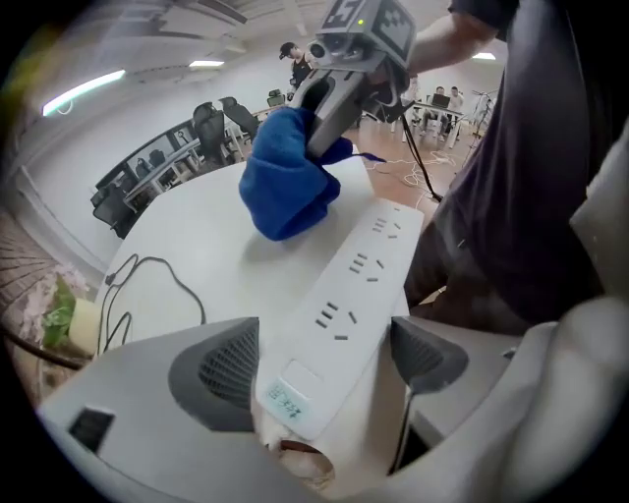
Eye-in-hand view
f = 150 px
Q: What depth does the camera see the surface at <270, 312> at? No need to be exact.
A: 120 mm
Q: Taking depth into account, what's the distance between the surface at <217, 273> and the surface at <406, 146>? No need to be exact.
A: 3068 mm
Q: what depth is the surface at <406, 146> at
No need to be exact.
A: 2138 mm
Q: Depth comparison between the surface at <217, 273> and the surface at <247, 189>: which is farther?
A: the surface at <217, 273>
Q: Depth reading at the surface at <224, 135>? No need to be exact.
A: 1277 mm
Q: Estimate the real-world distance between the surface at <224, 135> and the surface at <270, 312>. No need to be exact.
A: 2112 mm
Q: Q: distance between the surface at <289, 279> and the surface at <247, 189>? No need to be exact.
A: 94 mm
